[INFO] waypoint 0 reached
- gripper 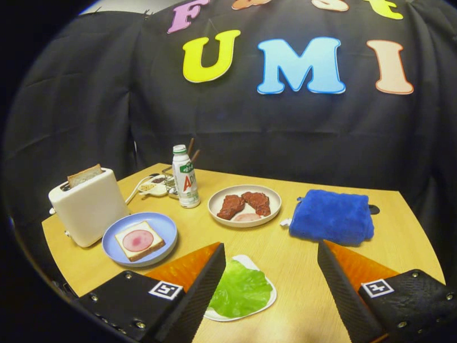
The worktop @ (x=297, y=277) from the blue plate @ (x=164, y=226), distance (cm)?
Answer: 32.8
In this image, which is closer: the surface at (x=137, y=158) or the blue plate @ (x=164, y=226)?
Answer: blue plate @ (x=164, y=226)
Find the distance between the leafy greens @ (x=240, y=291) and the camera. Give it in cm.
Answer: 22.9
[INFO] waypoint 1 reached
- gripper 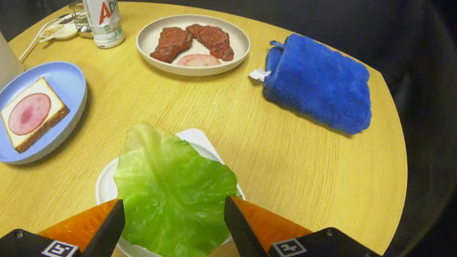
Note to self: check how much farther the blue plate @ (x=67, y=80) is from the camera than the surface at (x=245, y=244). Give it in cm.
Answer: 12.6
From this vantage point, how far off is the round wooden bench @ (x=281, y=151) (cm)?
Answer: 24.3
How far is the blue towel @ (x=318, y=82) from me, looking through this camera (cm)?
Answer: 24.6
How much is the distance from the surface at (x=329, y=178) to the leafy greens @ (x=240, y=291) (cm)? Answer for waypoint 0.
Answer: 60.3
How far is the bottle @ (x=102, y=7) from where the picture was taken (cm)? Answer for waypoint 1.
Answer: 22.0
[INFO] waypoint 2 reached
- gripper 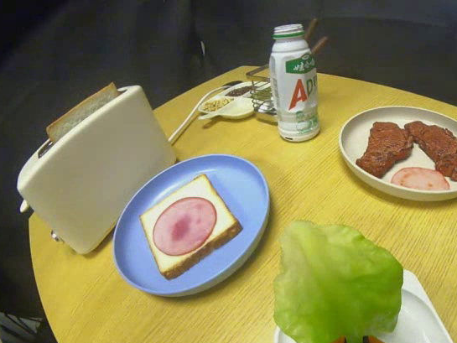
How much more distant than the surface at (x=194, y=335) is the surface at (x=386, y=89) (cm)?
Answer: 28.2
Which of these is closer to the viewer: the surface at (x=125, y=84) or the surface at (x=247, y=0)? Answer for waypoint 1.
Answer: surface at (x=125, y=84)
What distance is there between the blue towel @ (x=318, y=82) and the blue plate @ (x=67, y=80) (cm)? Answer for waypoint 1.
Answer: 37.5
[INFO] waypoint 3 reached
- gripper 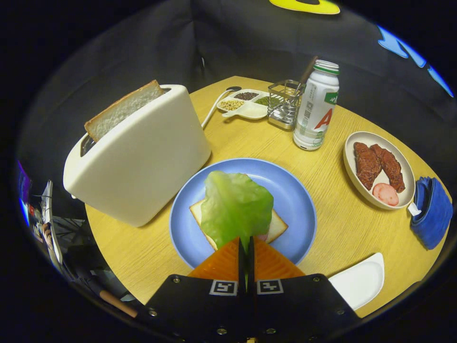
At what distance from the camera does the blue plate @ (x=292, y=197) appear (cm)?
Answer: 20.2
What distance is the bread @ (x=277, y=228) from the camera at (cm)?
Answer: 17.3
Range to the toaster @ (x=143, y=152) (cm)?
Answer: 16.2
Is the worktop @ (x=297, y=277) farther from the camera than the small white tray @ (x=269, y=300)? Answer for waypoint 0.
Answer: yes
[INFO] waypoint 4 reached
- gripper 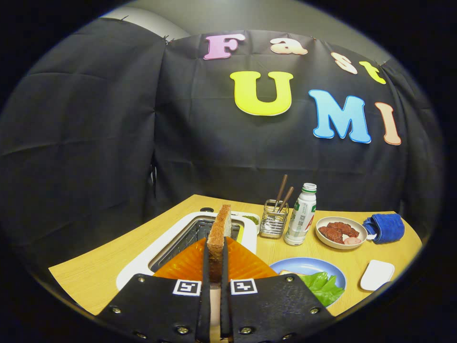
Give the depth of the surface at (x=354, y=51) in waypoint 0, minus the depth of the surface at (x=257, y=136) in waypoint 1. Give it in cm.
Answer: 16.8
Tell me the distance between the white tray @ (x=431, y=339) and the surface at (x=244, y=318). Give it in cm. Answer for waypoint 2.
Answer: 15.9
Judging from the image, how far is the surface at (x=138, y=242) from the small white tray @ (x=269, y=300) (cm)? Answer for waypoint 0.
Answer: 29.5
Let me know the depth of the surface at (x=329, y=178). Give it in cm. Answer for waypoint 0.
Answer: 64.4
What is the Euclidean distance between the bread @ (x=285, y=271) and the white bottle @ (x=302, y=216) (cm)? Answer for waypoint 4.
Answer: 16.0
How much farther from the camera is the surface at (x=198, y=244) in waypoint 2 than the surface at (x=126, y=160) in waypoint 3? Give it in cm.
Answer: 11.5
